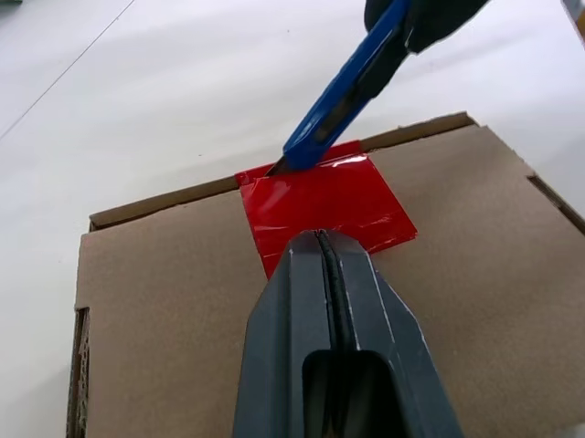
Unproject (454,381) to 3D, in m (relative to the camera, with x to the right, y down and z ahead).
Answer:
(0.036, 0.036, 0.079)

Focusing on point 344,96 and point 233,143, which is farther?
point 233,143

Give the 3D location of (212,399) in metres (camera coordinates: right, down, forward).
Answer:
(-0.019, 0.042, 0.084)

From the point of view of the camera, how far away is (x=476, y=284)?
92 mm

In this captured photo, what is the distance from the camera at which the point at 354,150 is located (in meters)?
0.127

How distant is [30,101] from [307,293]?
1.058ft

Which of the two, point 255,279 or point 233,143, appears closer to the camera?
point 255,279

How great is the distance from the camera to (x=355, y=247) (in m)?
0.093

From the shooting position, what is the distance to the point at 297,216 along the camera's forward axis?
110 mm

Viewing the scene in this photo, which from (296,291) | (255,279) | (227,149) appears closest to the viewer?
(296,291)

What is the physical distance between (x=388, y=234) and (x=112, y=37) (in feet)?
1.141

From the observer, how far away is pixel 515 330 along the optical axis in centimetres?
8.4

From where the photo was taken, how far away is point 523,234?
0.099 meters

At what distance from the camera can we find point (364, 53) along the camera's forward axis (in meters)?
0.103

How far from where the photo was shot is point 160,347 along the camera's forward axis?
9.2cm

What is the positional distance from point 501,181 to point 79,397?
131 mm

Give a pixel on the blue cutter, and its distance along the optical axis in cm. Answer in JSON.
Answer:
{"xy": [348, 86], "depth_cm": 10.8}

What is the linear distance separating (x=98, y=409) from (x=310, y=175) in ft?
0.287
